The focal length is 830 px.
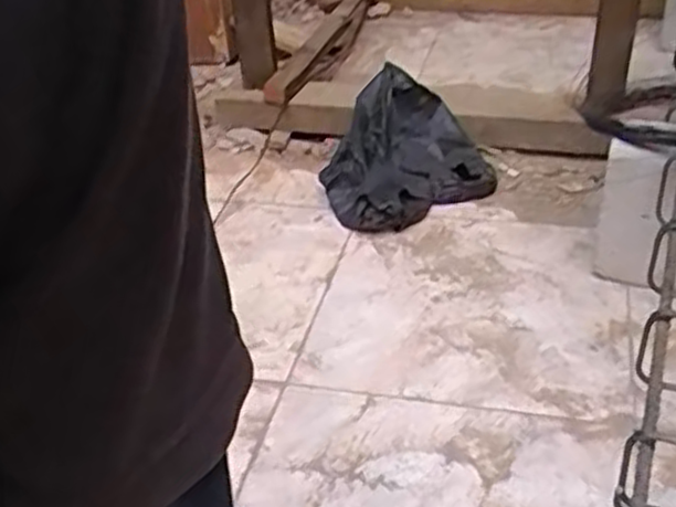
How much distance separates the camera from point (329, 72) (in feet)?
6.101

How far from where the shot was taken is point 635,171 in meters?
1.028

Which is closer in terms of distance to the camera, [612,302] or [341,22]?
[612,302]

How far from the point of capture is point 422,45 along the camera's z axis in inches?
78.98

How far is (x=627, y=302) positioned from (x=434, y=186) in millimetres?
386

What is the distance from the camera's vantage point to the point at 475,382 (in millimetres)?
983

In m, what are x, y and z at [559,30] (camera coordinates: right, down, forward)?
(0.519, -0.523, 1.936)

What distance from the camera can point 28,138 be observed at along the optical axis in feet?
0.611

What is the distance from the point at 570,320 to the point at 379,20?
4.121ft

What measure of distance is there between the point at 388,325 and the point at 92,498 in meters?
0.859

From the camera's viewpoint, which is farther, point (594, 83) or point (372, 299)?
point (594, 83)

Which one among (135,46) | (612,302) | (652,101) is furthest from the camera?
(652,101)

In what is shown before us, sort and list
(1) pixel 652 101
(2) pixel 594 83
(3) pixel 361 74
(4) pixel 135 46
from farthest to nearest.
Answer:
(3) pixel 361 74 > (2) pixel 594 83 > (1) pixel 652 101 > (4) pixel 135 46

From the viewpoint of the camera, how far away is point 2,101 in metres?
0.182

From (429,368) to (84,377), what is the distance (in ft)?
2.595

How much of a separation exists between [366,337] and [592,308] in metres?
0.299

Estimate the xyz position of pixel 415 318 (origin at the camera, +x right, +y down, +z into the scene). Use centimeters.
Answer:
(10.4, 8.7, 109.8)

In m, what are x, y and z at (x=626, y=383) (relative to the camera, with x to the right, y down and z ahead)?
(0.340, 0.153, 0.966)

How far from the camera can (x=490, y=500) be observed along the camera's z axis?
0.828m

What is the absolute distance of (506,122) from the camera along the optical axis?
1.576 meters

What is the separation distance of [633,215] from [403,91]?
52.4cm

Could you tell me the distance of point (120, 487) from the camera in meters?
0.243
